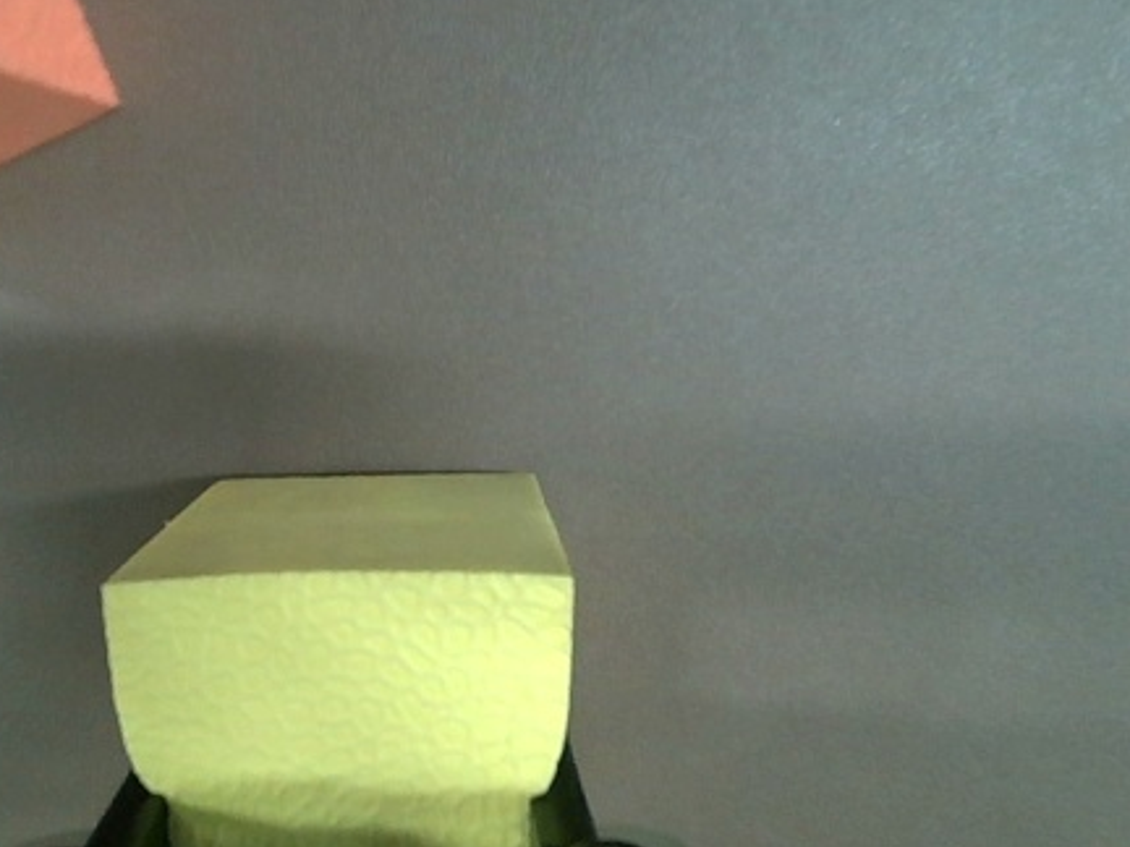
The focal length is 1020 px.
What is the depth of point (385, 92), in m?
0.184
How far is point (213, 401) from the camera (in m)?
0.195
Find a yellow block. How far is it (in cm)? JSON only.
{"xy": [343, 652], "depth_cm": 11.9}
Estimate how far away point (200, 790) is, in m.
0.124
